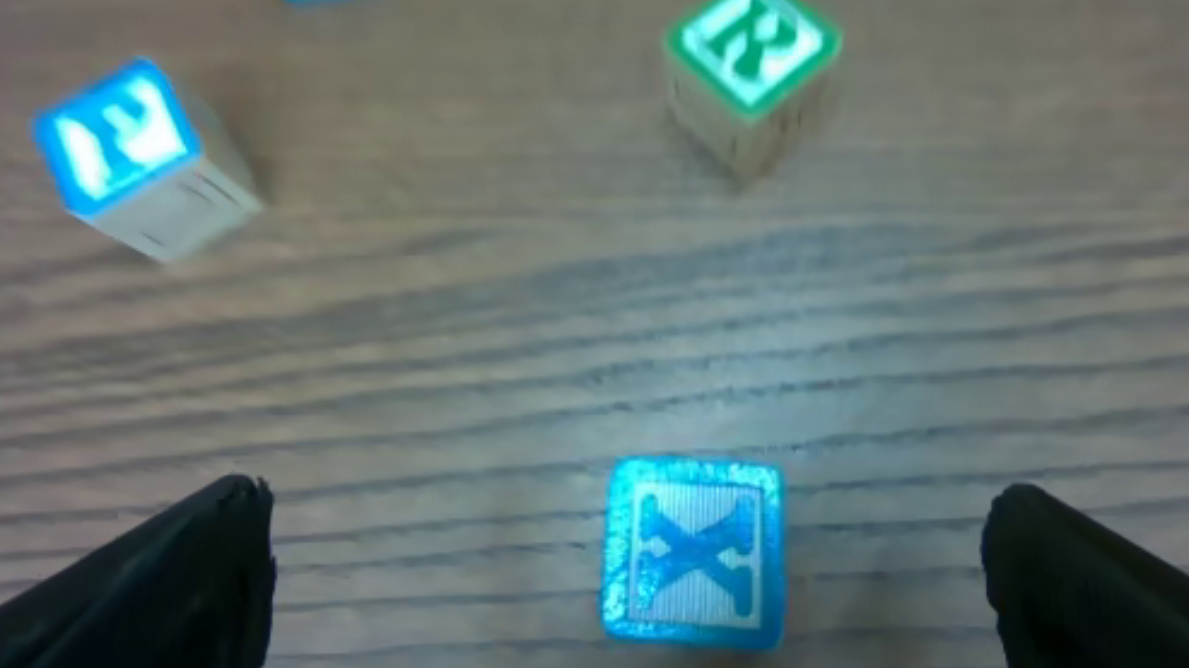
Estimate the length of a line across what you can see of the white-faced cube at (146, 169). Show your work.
True span: about 4.4 cm
Endpoints: (97, 82), (193, 252)
Span in the image = sqrt((193 - 97)^2 + (252 - 82)^2) = 195 px
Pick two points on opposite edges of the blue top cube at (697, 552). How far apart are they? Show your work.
True span: about 3.0 cm
Endpoints: (605, 546), (783, 559)
Span in the image = sqrt((783 - 605)^2 + (559 - 546)^2) = 178 px
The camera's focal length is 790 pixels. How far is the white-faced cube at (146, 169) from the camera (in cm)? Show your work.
Distance from the camera = focal length * true span / span in the image = 790 * 4.4 / 195 = 17.8 cm
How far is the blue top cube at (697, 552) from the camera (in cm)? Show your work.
Distance from the camera = focal length * true span / span in the image = 790 * 3.0 / 178 = 13.3 cm
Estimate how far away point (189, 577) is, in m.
0.07
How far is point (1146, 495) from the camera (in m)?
0.16
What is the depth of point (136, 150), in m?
0.17
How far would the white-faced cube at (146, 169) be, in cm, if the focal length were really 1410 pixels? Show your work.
Distance from the camera = focal length * true span / span in the image = 1410 * 4.4 / 195 = 31.8 cm
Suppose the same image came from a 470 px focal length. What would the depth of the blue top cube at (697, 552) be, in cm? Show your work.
Distance from the camera = focal length * true span / span in the image = 470 * 3.0 / 178 = 7.9 cm
